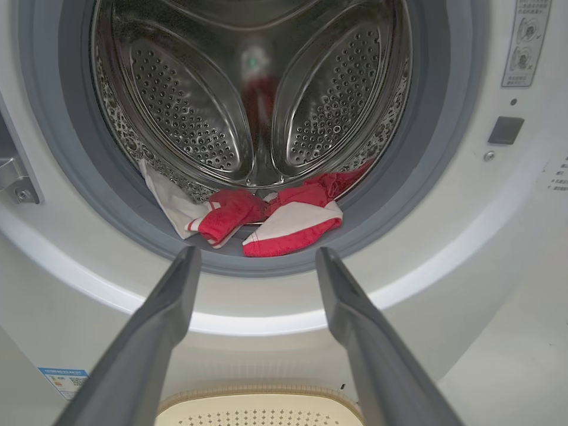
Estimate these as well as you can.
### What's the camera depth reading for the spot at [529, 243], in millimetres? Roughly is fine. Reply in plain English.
Estimated at 292 mm.

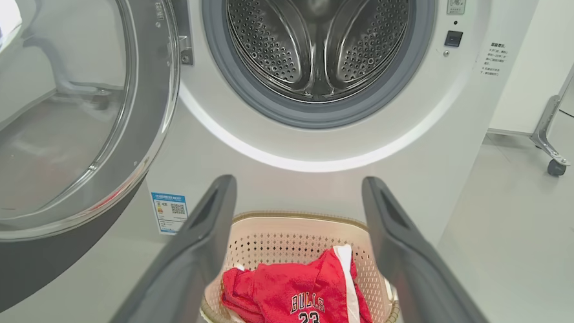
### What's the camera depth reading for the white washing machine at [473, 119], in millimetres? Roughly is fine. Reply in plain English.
Estimated at 489 mm.

